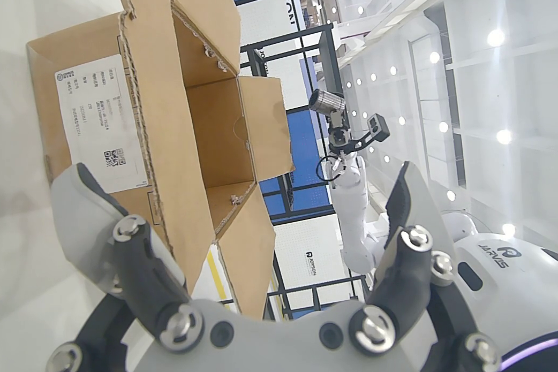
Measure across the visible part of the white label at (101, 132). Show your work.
Actual size ≈ 12.8 cm
Opposite edges: (86, 63), (114, 192)
Size in the image = sqrt((114 - 86)^2 + (192 - 63)^2) = 132 px
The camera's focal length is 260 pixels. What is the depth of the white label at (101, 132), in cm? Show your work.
Depth = focal length * actual size / size in the image = 260 * 12.8 / 132 = 25.2 cm
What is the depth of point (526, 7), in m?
3.340
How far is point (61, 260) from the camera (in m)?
0.234
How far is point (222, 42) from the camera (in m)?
0.386
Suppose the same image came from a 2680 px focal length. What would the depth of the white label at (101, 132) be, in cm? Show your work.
Depth = focal length * actual size / size in the image = 2680 * 12.8 / 132 = 259.9 cm
